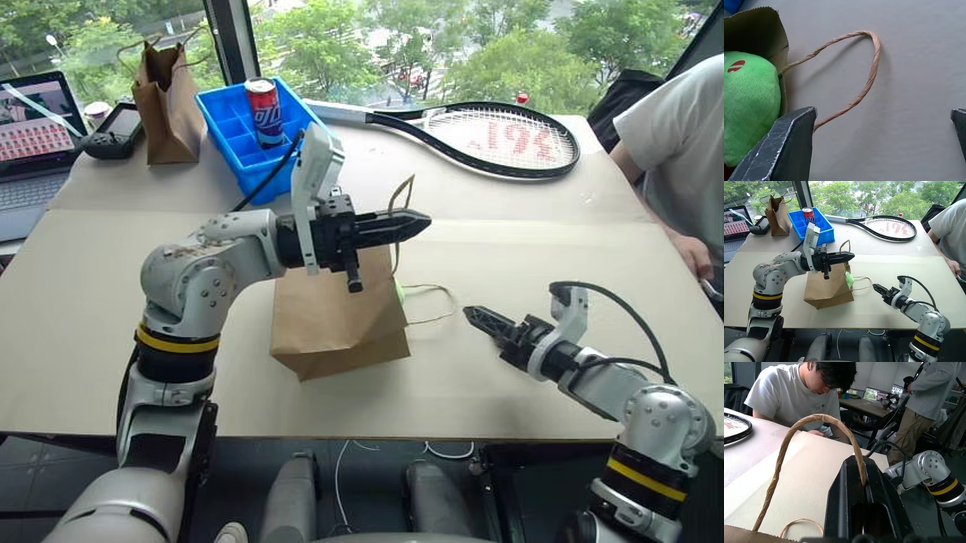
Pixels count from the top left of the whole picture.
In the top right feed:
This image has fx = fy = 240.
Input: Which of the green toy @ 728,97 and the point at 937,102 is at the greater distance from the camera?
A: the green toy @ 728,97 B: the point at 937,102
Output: A
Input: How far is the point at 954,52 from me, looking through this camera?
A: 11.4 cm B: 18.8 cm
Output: A
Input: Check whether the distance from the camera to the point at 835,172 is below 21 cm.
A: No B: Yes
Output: B
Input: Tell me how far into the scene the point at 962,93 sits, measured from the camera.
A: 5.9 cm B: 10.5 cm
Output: B
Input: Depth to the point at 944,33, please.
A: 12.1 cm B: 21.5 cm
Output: A
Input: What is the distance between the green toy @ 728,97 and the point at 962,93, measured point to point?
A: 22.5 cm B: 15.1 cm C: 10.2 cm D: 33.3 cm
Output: B
